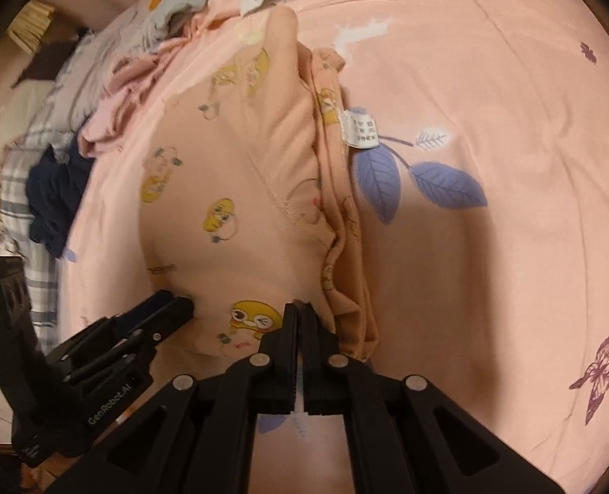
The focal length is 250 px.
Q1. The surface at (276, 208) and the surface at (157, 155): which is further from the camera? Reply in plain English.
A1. Checking the surface at (276, 208) against the surface at (157, 155), the farther from the camera turns out to be the surface at (157, 155).

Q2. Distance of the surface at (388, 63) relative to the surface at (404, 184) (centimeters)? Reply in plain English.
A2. The surface at (404, 184) and the surface at (388, 63) sit about 7.7 cm from each other.

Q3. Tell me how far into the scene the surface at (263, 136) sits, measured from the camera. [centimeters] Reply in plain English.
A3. The distance from the camera to the surface at (263, 136) is 11.3 cm.

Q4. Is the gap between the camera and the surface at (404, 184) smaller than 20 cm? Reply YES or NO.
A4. YES

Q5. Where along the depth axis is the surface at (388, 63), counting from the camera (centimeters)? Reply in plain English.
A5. In this image, the depth of the surface at (388, 63) is roughly 10.7 cm.

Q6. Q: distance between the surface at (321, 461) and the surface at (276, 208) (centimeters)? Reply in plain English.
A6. Measured point to point, the surface at (321, 461) and the surface at (276, 208) are 13.3 cm apart.

